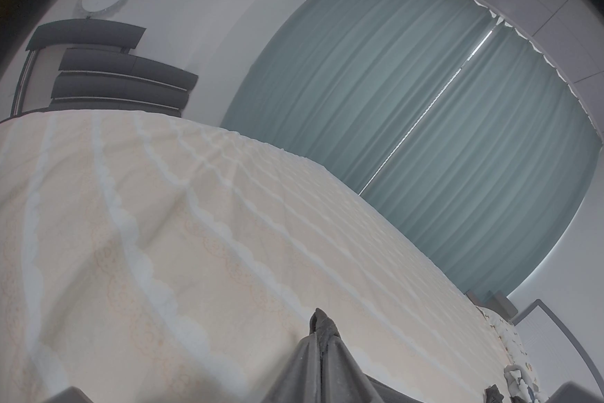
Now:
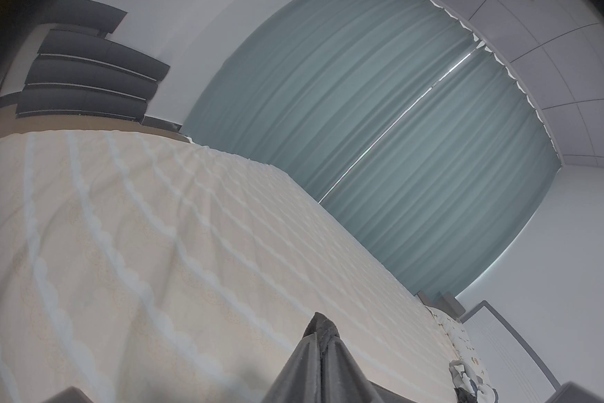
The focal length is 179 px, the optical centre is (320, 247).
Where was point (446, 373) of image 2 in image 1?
[502, 379]
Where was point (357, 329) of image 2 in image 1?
[411, 318]
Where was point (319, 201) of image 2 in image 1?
[358, 193]
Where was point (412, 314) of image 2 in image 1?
[466, 312]
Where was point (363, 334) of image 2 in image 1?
[418, 325]
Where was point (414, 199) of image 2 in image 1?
[460, 187]
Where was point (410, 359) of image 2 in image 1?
[470, 361]
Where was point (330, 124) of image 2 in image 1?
[363, 114]
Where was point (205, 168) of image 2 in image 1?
[235, 146]
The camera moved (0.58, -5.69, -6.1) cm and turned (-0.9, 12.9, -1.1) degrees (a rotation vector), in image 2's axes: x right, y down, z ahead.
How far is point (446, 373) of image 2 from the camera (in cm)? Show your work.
Match in image 1: (502, 379)
Lens distortion: too large to triangulate
Estimated depth ≈ 52.7 cm
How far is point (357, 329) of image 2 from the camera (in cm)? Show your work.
Match in image 1: (411, 318)
Lens distortion: too large to triangulate
Estimated depth ≈ 34.8 cm
